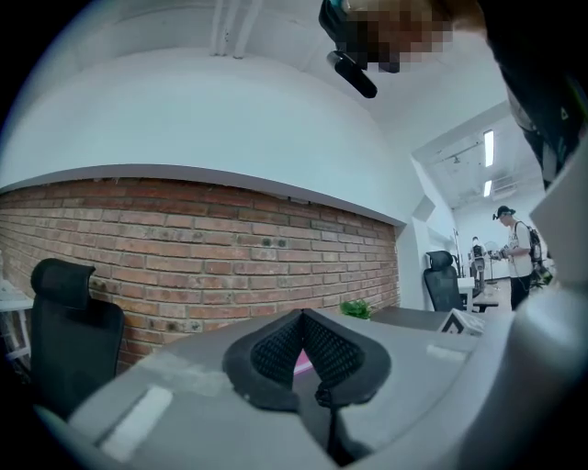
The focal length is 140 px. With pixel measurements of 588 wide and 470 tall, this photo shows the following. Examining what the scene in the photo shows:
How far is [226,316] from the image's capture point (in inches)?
18.13

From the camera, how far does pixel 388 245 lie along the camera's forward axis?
1.00 meters

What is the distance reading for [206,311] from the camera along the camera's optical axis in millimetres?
432

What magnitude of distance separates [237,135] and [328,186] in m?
0.46

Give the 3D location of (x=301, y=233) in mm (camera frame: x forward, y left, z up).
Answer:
(672, -24, 19)

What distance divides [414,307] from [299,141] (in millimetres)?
1384

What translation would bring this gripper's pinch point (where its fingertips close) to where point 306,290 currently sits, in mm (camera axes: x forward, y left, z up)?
(516, -37, -197)

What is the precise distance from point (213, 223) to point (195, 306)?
32.9 centimetres

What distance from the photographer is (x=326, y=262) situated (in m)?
0.70

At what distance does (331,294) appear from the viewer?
2.236 ft

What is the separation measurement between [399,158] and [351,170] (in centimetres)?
76.0

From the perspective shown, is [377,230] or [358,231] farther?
[377,230]

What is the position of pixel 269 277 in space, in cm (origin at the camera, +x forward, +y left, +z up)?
(56.6, 11.5, -17.1)

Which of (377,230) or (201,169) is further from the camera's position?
(377,230)

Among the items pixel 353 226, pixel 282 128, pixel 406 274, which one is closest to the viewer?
pixel 282 128

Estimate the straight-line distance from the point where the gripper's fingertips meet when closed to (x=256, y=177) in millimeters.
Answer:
485

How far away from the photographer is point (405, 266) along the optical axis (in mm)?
954

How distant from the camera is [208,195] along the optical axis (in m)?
0.51

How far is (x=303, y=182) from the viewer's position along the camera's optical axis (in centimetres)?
56.0

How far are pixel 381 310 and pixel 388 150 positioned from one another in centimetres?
147.4

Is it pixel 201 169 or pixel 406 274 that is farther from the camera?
pixel 406 274

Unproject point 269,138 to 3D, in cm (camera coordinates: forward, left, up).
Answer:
(52.7, 12.0, 43.8)

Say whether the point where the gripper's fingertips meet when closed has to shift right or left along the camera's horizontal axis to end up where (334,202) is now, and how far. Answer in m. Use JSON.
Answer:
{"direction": "right", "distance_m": 0.185}

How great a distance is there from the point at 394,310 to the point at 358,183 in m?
0.90

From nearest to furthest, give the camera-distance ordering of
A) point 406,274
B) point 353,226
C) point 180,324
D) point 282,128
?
1. point 180,324
2. point 282,128
3. point 353,226
4. point 406,274

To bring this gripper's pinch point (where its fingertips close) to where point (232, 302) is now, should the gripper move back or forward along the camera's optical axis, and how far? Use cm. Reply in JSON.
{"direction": "forward", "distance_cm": 37.3}

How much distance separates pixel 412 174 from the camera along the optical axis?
35.40 inches
